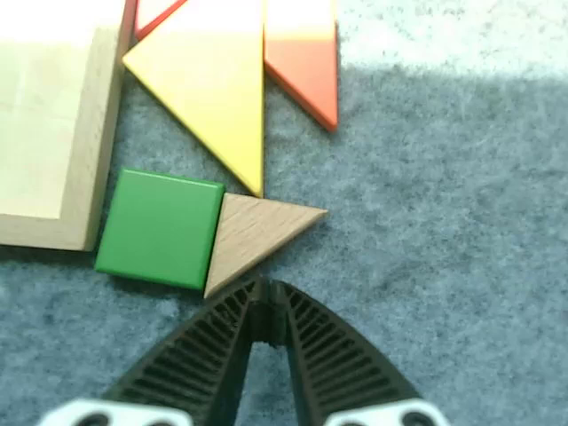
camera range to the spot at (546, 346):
0.135 m
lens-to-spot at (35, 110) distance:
0.140 m
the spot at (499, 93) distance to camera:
0.148 m
